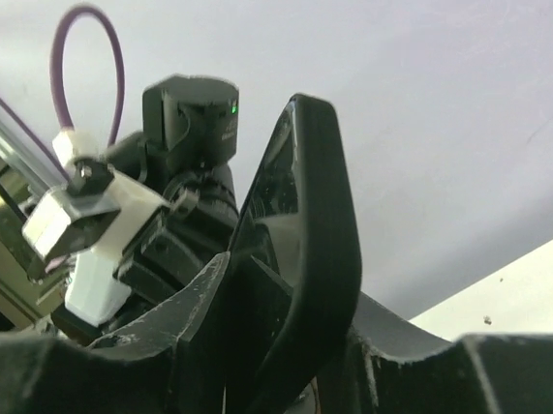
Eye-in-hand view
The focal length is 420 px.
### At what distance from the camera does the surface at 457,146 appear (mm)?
677 millimetres

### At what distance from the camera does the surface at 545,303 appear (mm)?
570 millimetres

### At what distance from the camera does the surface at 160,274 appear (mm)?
261 millimetres

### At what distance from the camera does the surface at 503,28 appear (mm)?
610 millimetres

